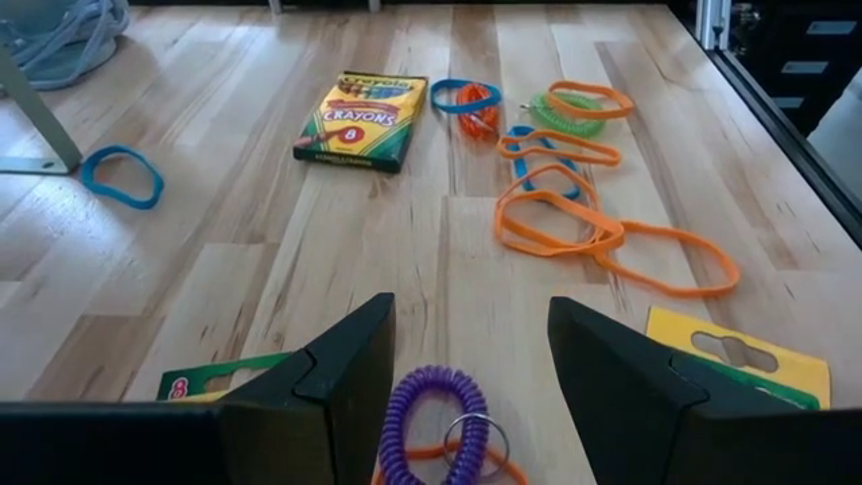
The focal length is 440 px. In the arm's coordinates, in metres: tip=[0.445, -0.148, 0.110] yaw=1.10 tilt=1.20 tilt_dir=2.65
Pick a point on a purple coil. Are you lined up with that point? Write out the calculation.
Purple coil: at (433, 377)
Spot straight below the gripper: (453, 449)
Error right in the image ~ -0.008 m
Error up in the image ~ 0.031 m
Image right, in the arm's axes = (cos(yaw), sin(yaw)) = (cos(1.10), sin(1.10)) = (0.454, 0.891)
Image up, in the arm's axes = (-sin(yaw), cos(yaw)) = (-0.891, 0.454)
Move = error right * image right + error up * image up = -0.008 * (0.454, 0.891) + 0.031 * (-0.891, 0.454) = (-0.031, 0.007) m
Target = tip + move = (0.445, -0.148) + (-0.031, 0.007) = (0.414, -0.141) m
Distance to move = sqrt((-0.031)**2 + 0.007**2) = 0.032 m
Lined up (within 0.02 m)? 0.032 >= 0.02, so no
